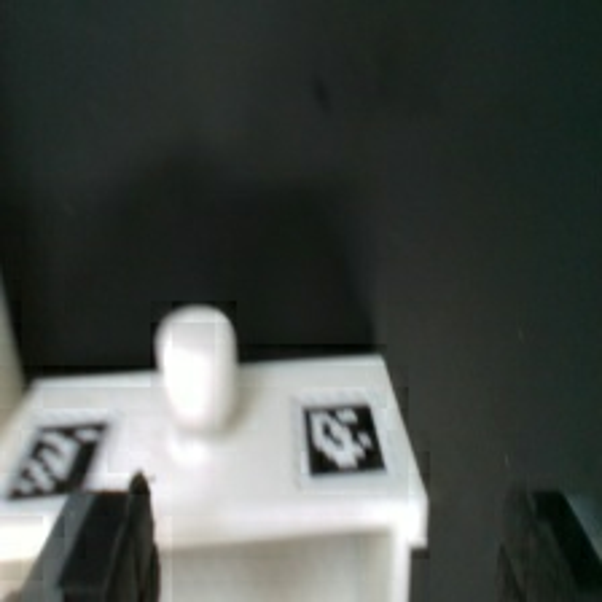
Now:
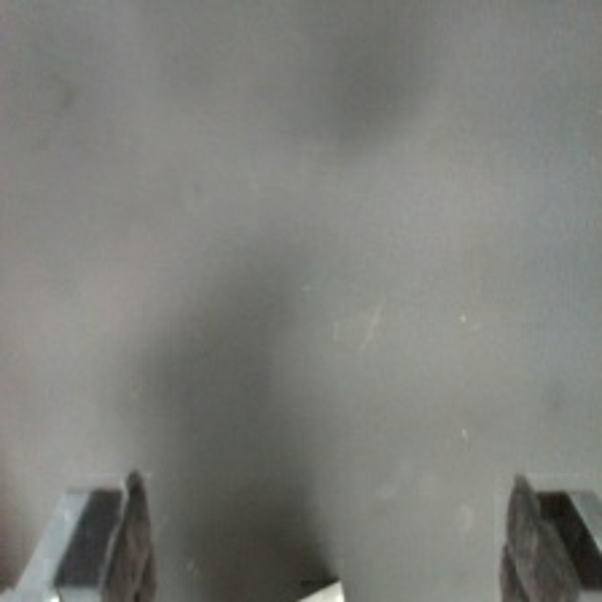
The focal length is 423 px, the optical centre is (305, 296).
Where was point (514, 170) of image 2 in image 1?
[576, 188]
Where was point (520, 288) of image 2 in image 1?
[568, 308]
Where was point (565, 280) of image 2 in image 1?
out of view
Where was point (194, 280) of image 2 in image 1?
[295, 162]
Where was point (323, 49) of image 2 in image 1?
out of view
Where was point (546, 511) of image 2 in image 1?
on the gripper
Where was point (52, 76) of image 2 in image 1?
out of view
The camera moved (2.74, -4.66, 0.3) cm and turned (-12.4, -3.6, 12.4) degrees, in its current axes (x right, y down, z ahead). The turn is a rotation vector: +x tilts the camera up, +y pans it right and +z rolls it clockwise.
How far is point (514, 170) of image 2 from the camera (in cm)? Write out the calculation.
Match in image 1: (576, 188)
Lens distortion: small, but non-square pixels can throw off triangulation
Depth by eye ≈ 11.8 cm
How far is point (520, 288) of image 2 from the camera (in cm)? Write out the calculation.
Match in image 1: (568, 308)
Lens distortion: small
Without the rotation = (568, 308) rotated by (12.4, 3.6, -12.4) degrees = (602, 150)
Shift in y = 150 − 288 = -138 px
Pixels from centre = 150 − 296 = -146 px
Depth = (focal length × move down − pixels from centre × move ahead) / shift = (423 × (-4.66) − (-146) × 0.3) / (-138) = (-1971.18 − (-43.8)) / (-138) = -1927.38 / (-138) = 14.0 cm
